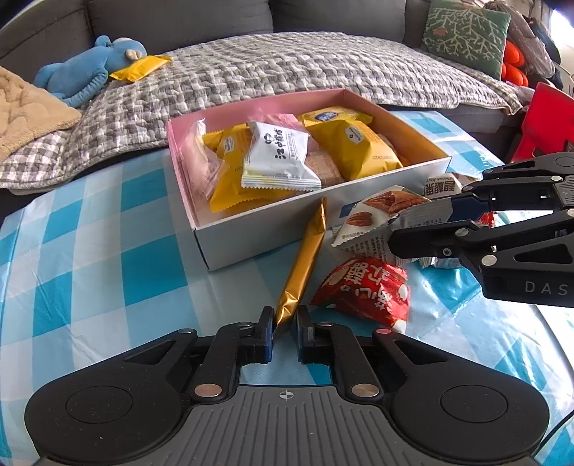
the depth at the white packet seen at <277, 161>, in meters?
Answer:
0.202 m, roughly.
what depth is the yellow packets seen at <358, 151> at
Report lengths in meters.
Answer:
Maybe 0.226 m.
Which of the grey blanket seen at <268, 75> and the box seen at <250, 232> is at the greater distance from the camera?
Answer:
The grey blanket is farther.
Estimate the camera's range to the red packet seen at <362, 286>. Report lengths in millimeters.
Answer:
151 mm.
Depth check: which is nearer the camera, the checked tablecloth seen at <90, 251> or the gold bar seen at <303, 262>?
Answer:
It looks like the gold bar is nearer.
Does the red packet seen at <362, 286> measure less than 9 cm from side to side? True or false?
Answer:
true
